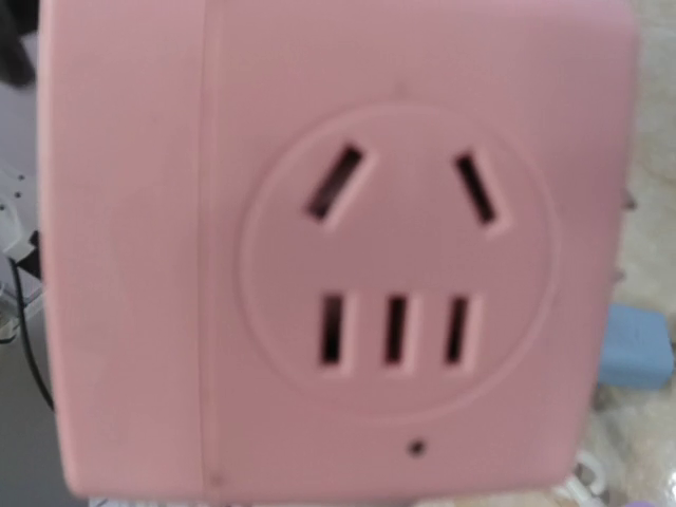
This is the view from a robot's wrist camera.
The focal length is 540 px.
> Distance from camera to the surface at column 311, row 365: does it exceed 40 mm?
yep
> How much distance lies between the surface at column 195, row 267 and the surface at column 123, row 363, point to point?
It comes to 12 mm.
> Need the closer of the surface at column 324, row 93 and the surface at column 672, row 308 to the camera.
the surface at column 324, row 93
